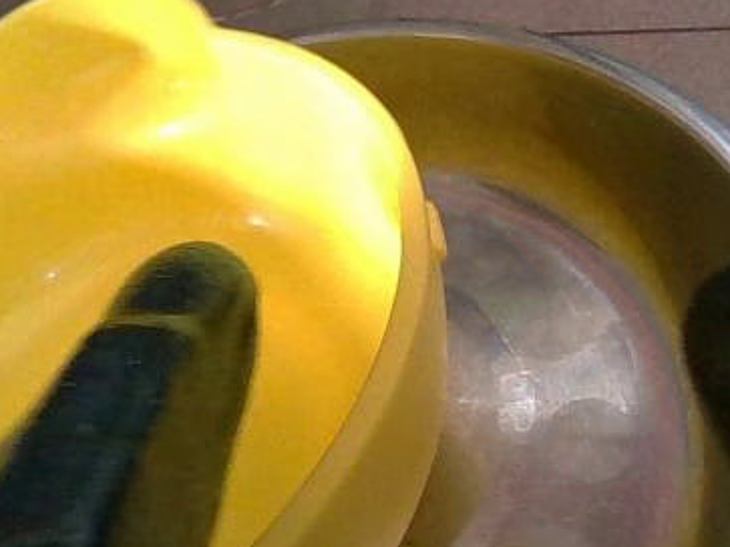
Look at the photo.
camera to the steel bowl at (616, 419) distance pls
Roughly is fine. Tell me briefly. About 14 centimetres.
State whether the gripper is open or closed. The gripper is open, with its dark fingers far apart.
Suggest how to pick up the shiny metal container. Pinch its rim from the side.
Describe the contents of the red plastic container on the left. It's yellow, not red, and no contents are visible.
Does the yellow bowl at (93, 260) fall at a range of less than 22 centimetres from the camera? yes
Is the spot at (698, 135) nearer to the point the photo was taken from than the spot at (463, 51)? yes
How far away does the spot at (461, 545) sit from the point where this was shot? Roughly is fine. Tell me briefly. Approximately 13 centimetres.
